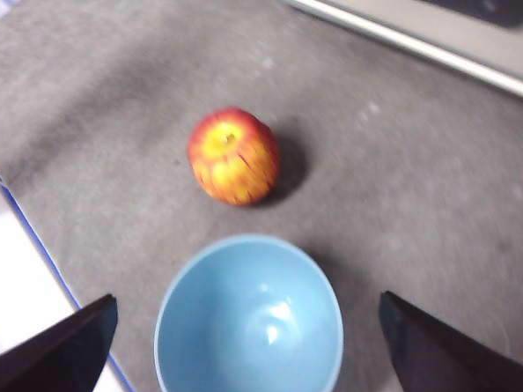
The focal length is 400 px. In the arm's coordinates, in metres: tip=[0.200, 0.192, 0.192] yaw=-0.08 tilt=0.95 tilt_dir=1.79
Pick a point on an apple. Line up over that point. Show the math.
Apple: pixel (232, 150)
Spot straight below the gripper: (330, 367)
Error right in the picture ≈ -0.053 m
Error up in the picture ≈ 0.148 m
Picture right, in the arm's axes = (cos(yaw), sin(yaw)) = (cos(-0.08), sin(-0.08)) = (0.997, -0.080)
Picture up, in the arm's axes = (-sin(yaw), cos(yaw)) = (0.080, 0.997)
Move = error right * picture right + error up * picture up = -0.053 * (0.997, -0.080) + 0.148 * (0.080, 0.997) = (-0.041, 0.152) m
New position = tip + move = (0.200, 0.192) + (-0.041, 0.152) = (0.159, 0.344) m
Distance to move = sqrt((-0.041)^2 + 0.152^2) = 0.157 m
Lined up before the move (within 0.02 m)? 0.157 >= 0.02, so no
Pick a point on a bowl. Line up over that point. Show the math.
Bowl: pixel (247, 348)
Spot straight below the gripper: (330, 367)
Error right in the picture ≈ -0.066 m
Error up in the picture ≈ 0.021 m
Picture right, in the arm's axes = (cos(yaw), sin(yaw)) = (cos(-0.08), sin(-0.08)) = (0.997, -0.080)
Picture up, in the arm's axes = (-sin(yaw), cos(yaw)) = (0.080, 0.997)
Move = error right * picture right + error up * picture up = -0.066 * (0.997, -0.080) + 0.021 * (0.080, 0.997) = (-0.064, 0.026) m
New position = tip + move = (0.200, 0.192) + (-0.064, 0.026) = (0.136, 0.218) m
Distance to move = sqrt((-0.064)^2 + 0.026^2) = 0.069 m
Lined up before the move (within 0.02 m)? 0.069 >= 0.02, so no
